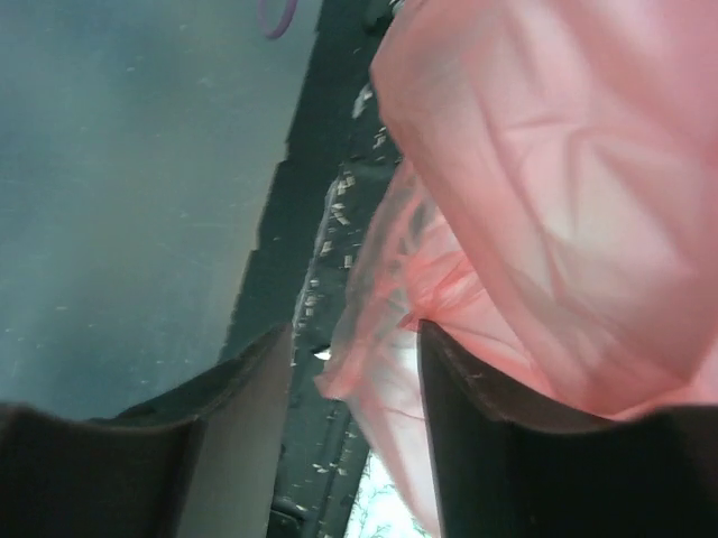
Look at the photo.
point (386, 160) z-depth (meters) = 0.375
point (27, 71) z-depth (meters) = 0.423
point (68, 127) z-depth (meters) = 0.413
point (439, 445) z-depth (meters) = 0.114
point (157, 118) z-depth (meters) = 0.404
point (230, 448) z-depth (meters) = 0.079
